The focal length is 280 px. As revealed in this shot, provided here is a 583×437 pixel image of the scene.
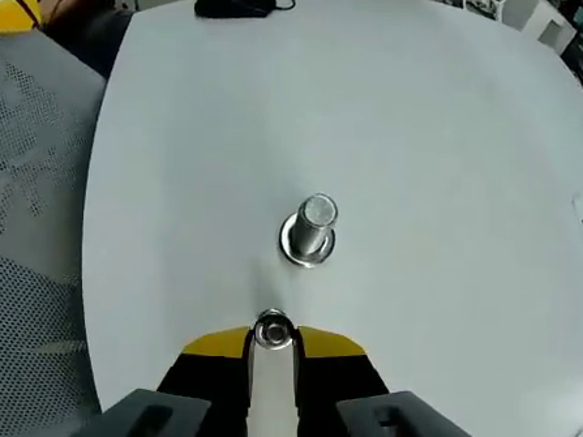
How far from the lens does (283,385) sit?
0.16 metres

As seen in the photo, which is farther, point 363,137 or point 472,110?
point 472,110

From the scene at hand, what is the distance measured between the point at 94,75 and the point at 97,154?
0.413ft

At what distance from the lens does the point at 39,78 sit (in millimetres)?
162

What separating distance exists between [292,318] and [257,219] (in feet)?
0.24

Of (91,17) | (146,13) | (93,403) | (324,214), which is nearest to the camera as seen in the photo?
(324,214)

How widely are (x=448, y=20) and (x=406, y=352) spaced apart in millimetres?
543

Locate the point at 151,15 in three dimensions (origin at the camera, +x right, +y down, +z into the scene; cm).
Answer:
(-21.0, -32.3, 30.5)

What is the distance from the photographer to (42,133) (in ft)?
0.57

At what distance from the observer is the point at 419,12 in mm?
348

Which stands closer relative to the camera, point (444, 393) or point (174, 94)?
point (444, 393)

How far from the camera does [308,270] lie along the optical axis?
0.618 ft

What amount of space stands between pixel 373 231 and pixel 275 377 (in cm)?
12.5

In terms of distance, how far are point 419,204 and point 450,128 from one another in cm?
10.9

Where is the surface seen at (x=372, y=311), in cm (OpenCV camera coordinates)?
(5.8, 6.5, 18.2)

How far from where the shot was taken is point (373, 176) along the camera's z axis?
21.8cm

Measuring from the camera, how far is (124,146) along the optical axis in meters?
0.21

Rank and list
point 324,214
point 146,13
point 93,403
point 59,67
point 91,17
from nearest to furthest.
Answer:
point 324,214 < point 93,403 < point 59,67 < point 146,13 < point 91,17

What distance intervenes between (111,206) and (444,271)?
10.90 inches

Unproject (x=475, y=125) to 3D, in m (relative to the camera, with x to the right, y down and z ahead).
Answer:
(0.216, -0.103, 0.254)

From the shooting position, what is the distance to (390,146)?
23.0 cm

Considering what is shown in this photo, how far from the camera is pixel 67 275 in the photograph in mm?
188

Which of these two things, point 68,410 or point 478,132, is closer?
point 68,410
